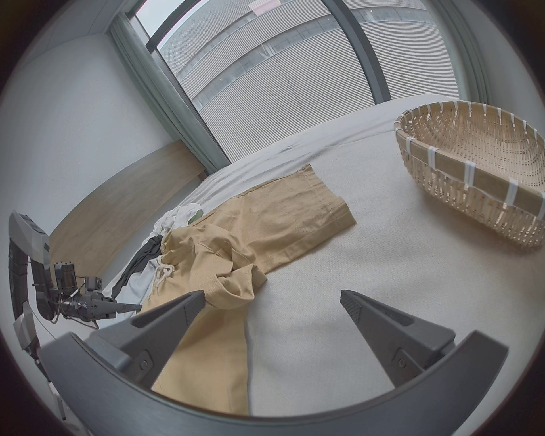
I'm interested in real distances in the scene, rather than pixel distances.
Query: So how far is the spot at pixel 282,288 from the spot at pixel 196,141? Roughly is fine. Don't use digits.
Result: one hundred forty centimetres
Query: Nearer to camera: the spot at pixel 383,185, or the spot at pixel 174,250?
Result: the spot at pixel 383,185
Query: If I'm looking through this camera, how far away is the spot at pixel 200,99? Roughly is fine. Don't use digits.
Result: ninety-nine centimetres
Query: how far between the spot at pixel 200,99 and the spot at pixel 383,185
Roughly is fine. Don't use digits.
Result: one hundred fifty-one centimetres
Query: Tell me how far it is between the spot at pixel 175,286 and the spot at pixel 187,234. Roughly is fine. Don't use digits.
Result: eleven centimetres
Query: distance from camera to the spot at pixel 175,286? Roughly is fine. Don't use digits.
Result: twenty-four centimetres
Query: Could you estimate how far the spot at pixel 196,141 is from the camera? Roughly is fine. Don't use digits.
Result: one hundred twelve centimetres
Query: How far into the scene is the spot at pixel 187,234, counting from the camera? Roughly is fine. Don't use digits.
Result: twenty-four centimetres
